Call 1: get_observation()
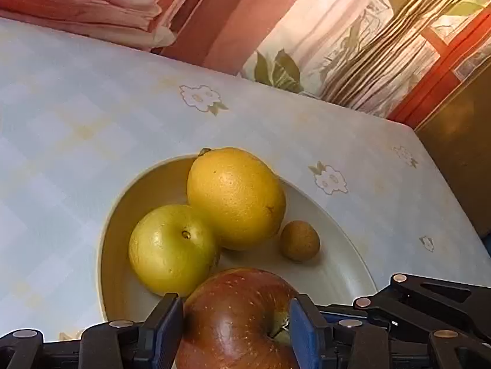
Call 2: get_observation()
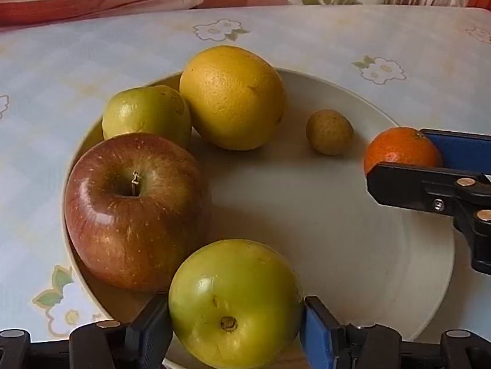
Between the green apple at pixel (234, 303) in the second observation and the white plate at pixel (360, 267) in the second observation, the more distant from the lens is the white plate.
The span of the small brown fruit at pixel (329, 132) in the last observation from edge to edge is 1.0 in.
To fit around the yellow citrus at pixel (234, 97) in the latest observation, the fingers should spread 2.2 in.
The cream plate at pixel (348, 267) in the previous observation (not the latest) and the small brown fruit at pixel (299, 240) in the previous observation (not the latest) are 1.7 in apart.
